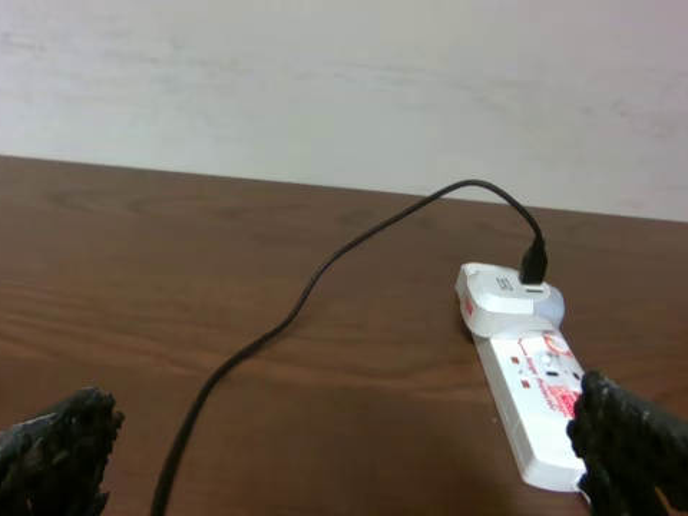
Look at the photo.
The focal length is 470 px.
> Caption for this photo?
A black cable plugged into a white adapter on a power strip, on a brown wooden surface.
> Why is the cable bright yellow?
The cable isn't yellow; it is black.
> From the camera's point of view, is pixel (x=541, y=459) more than 46 cm away?
no
> Assess if the white adapter near (x=505, y=293) is at a larger distance from the camera than pixel (x=79, y=63).
no
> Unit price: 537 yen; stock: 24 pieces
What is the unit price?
537 yen
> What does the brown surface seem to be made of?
It seems to be made of wood or a wood-look laminate.
